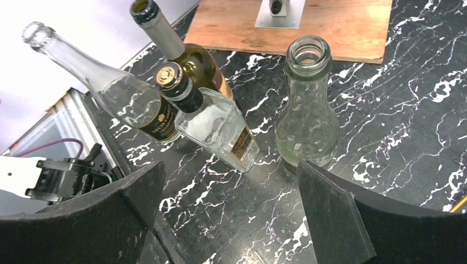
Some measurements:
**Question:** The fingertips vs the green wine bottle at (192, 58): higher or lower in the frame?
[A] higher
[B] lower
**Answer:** B

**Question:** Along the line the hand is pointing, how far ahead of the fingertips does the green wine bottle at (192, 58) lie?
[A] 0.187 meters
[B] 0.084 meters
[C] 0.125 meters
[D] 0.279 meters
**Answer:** A

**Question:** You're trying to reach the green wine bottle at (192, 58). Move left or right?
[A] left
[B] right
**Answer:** A

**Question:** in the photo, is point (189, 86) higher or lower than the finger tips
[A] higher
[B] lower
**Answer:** A

